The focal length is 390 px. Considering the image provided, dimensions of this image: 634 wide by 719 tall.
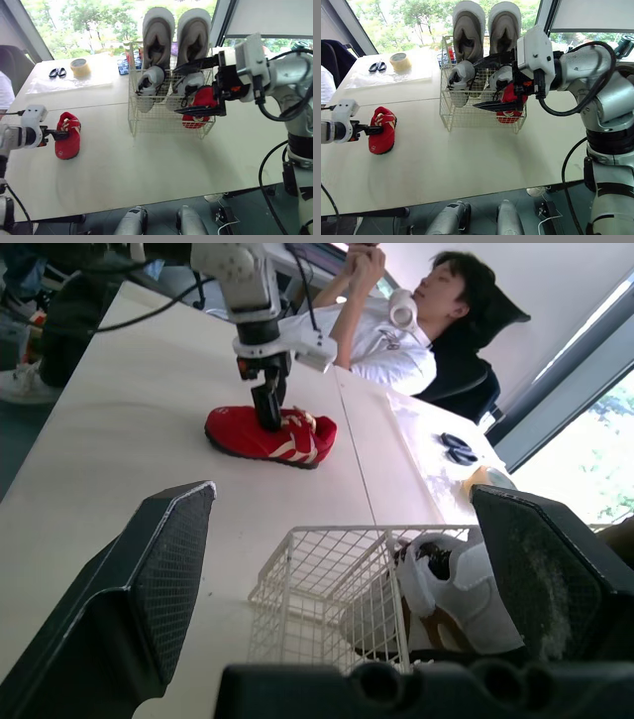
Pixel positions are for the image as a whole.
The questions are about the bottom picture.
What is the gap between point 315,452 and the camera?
1.484ft

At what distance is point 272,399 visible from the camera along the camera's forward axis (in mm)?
416

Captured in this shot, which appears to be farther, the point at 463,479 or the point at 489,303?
the point at 489,303

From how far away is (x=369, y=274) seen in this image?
899 mm

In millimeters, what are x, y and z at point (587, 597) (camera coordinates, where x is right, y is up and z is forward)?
(42, -19, 60)

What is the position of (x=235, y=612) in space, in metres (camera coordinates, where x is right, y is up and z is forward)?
(-0.066, -0.104, 0.303)

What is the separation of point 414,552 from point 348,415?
1.449 ft

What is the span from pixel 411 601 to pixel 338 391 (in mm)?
522

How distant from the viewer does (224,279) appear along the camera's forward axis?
346 mm

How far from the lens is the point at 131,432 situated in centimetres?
38.8

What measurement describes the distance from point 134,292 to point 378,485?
1.502ft

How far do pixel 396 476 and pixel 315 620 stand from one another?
293mm

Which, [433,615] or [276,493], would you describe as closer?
[433,615]

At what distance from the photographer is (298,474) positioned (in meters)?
0.461

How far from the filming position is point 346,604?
1.084ft

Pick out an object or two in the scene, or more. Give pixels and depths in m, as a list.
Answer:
- seated person (382, 350): 0.940 m

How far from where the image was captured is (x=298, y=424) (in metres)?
0.436

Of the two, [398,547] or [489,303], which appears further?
[489,303]
